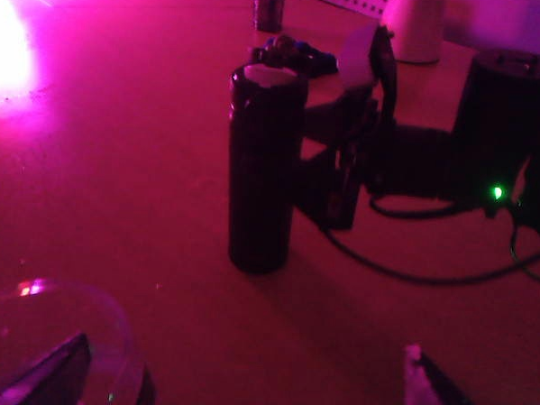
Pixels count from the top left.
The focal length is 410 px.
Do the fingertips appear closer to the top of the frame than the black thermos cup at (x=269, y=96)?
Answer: no
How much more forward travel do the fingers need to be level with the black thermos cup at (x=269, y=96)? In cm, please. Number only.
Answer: 23.8
